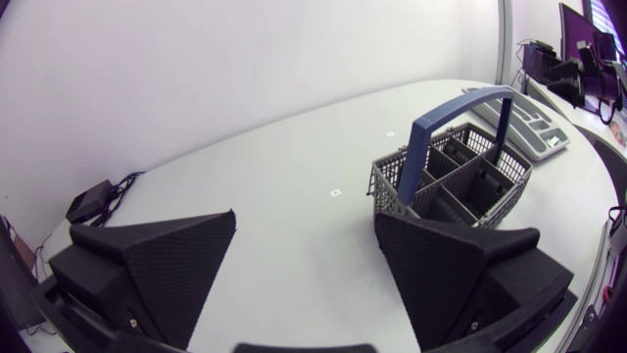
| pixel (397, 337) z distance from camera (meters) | 0.19 |
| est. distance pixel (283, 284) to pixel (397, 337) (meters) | 0.18 |
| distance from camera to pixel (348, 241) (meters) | 0.32 |
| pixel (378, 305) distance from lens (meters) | 0.23 |
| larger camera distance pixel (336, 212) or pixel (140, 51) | pixel (140, 51) |
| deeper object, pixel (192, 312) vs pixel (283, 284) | pixel (283, 284) |
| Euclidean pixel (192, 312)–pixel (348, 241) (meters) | 0.29 |
